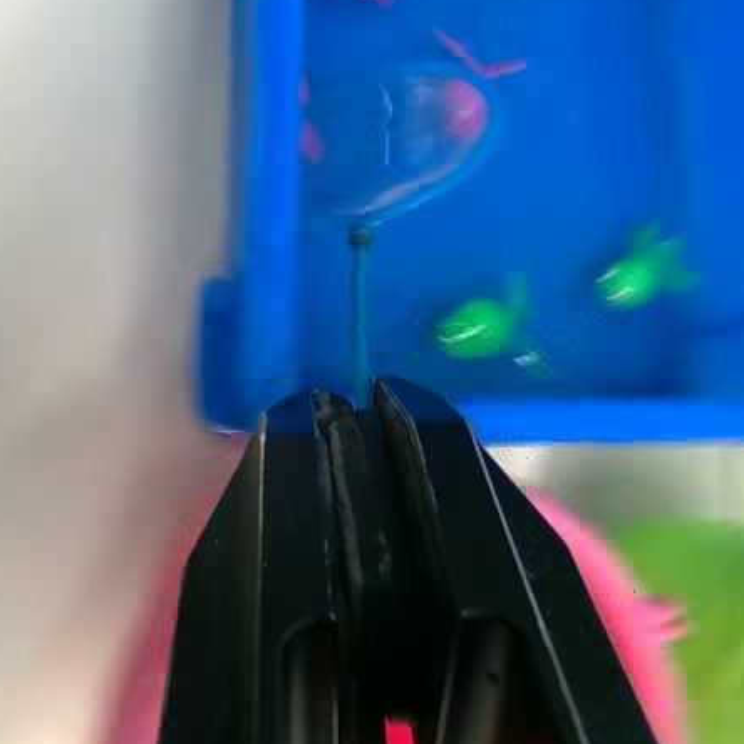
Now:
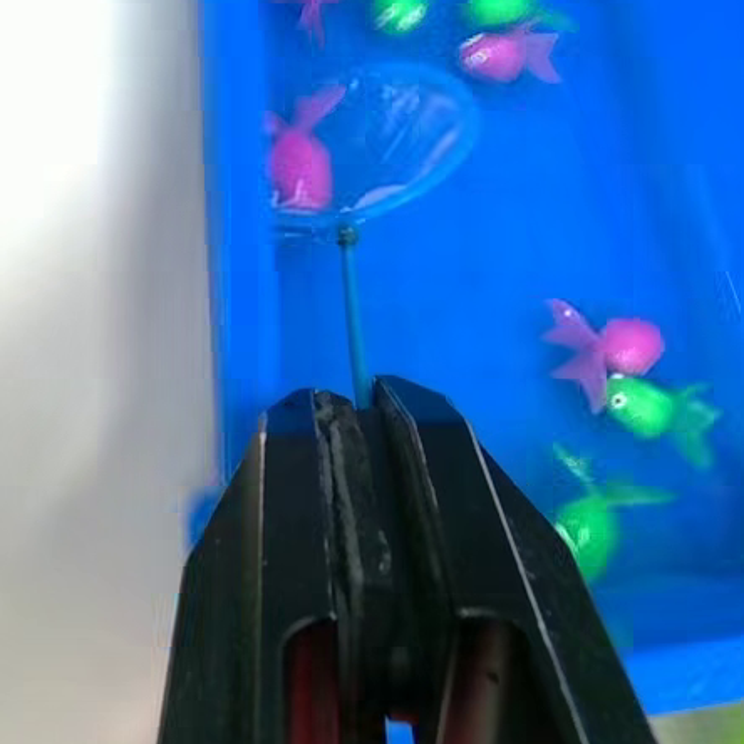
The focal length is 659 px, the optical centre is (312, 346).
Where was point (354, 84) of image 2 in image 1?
moved
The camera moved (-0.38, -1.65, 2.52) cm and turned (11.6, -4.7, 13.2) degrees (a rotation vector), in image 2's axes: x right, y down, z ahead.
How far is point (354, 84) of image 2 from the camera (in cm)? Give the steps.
In image 1: it moved, so can't triangulate
Estimated depth ≈ 18.8 cm
